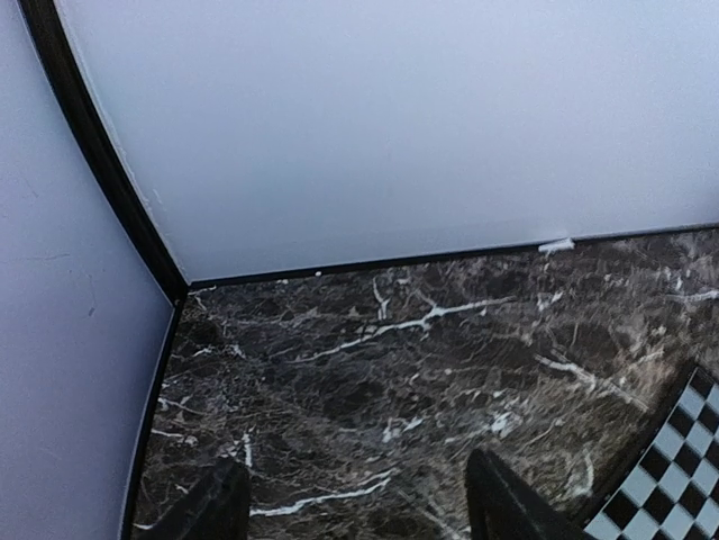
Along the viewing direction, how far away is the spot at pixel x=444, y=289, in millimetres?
493 millimetres
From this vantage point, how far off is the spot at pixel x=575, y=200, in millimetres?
497 millimetres
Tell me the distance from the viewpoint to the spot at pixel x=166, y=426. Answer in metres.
0.400 metres
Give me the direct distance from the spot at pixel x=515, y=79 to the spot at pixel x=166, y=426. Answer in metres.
0.577 metres
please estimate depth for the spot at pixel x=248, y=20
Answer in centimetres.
33.4 centimetres
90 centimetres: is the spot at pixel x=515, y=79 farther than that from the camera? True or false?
false
